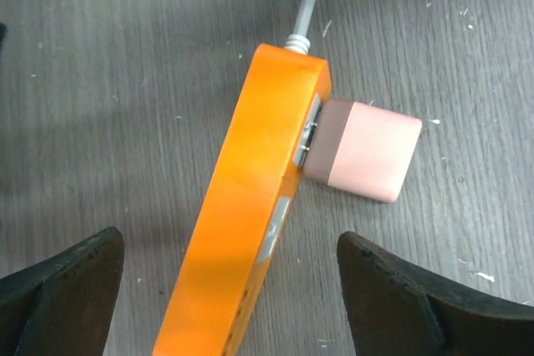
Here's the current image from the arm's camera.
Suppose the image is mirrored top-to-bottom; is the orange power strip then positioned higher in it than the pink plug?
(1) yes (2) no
2
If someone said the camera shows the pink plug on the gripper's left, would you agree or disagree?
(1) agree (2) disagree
2
